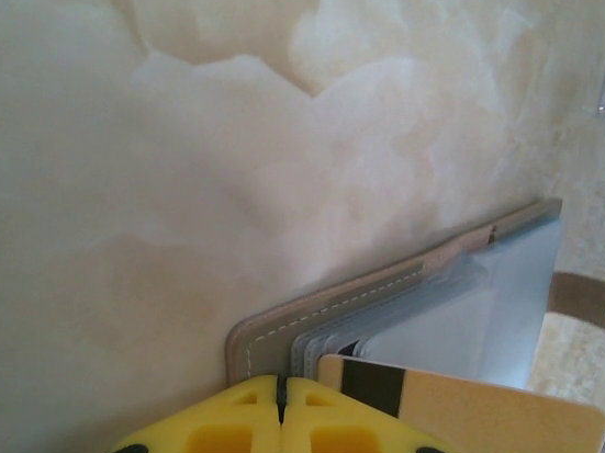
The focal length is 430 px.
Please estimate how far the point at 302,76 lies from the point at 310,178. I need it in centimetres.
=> Looks like 2.0 centimetres.
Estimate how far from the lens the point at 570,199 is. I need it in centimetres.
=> I'd estimate 20.6 centimetres.
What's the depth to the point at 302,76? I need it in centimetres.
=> I'd say 8.3 centimetres.
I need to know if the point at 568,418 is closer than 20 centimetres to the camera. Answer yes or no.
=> Yes
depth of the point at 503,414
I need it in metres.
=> 0.084 metres from the camera.
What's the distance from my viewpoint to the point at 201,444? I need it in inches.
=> That's 2.7 inches.
